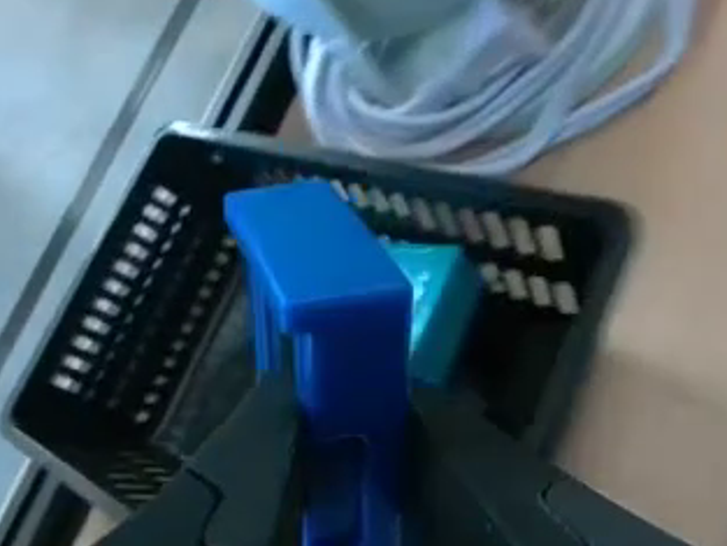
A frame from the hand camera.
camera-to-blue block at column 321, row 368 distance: 8.8 cm
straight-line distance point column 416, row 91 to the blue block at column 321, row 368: 15.6 cm
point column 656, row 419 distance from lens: 19.4 cm
